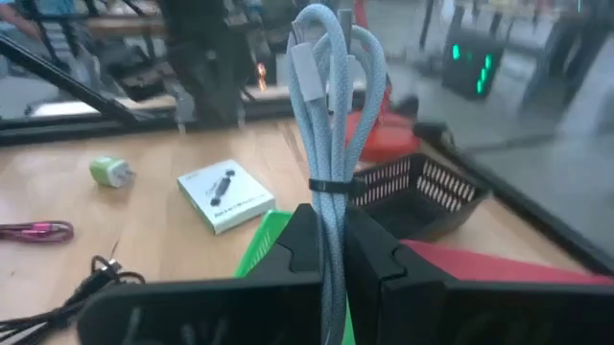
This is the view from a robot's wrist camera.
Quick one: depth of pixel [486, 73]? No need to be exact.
about 328 centimetres
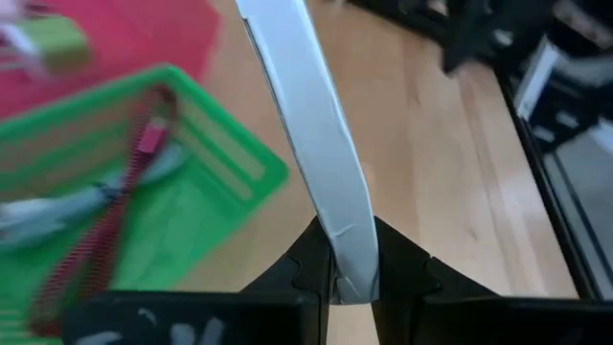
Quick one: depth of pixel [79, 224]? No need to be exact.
about 18 centimetres
